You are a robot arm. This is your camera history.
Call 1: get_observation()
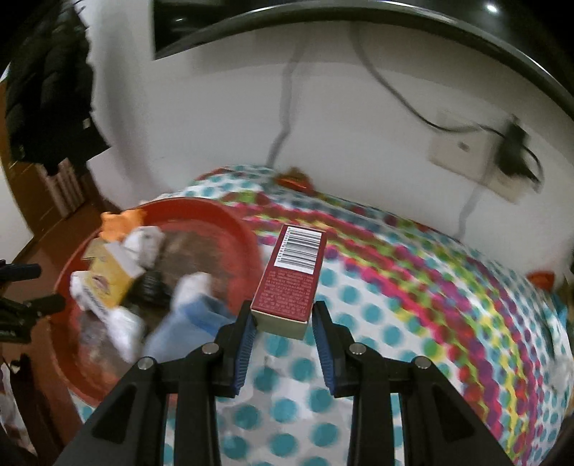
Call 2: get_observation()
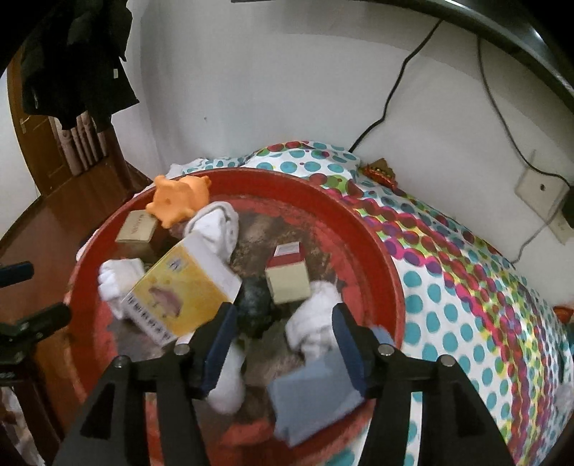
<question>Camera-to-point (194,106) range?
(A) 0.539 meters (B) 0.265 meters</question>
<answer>A</answer>
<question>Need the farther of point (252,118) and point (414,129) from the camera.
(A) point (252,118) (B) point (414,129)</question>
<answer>A</answer>
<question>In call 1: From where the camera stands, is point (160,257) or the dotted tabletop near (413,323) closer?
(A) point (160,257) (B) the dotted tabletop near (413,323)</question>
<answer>B</answer>
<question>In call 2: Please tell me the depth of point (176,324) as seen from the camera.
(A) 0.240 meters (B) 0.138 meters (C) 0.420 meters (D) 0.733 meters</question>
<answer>B</answer>
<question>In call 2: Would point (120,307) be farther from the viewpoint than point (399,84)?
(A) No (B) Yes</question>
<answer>A</answer>
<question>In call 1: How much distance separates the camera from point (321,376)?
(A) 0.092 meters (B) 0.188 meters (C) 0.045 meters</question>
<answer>B</answer>
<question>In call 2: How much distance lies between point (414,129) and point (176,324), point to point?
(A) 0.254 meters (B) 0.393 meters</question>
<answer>B</answer>
